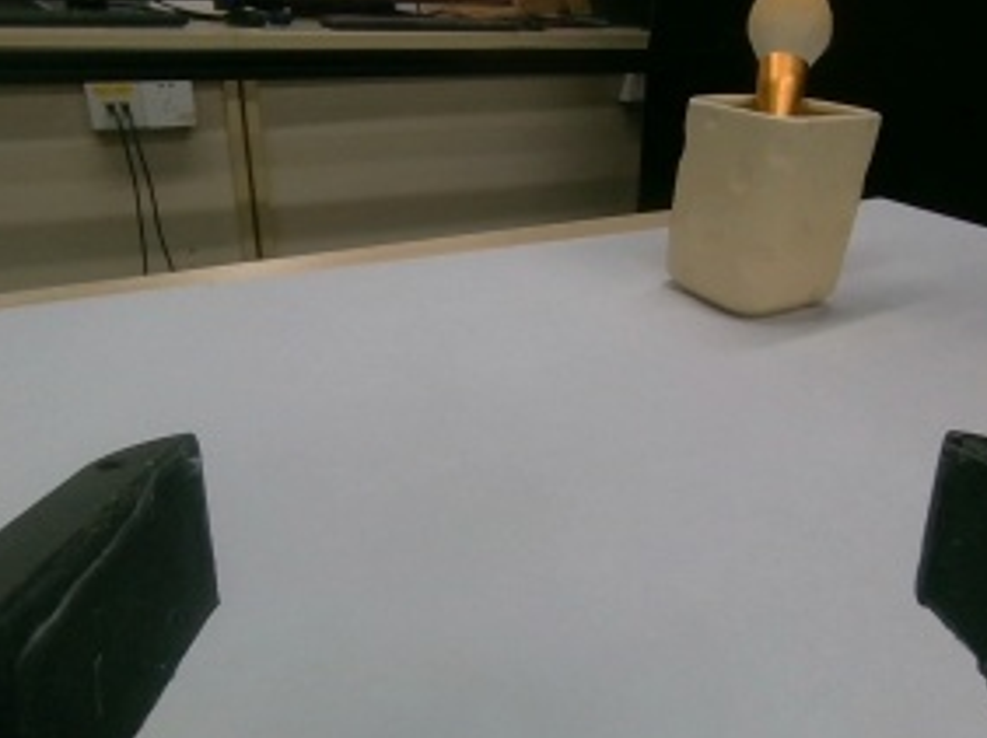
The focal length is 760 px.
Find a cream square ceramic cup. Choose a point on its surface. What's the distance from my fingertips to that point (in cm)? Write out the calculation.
Where the fingertips would meet: at (552, 464), depth ≈ 11.4 cm
Cream square ceramic cup: at (771, 169), depth ≈ 38.5 cm
Forward = object depth - fingertip depth = 38.5 - 11.4 = 27.1 cm
Right of the fingertips ≈ 13.5 cm
Down from the fingertips ≈ -13.2 cm
Straight-line distance = √(forward² + right² + down²) = √(27.1² + 13.5² + (-13.2)²) = 33.0 cm
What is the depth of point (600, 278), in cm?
48.3
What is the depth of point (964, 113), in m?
0.935
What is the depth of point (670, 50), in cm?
138.7
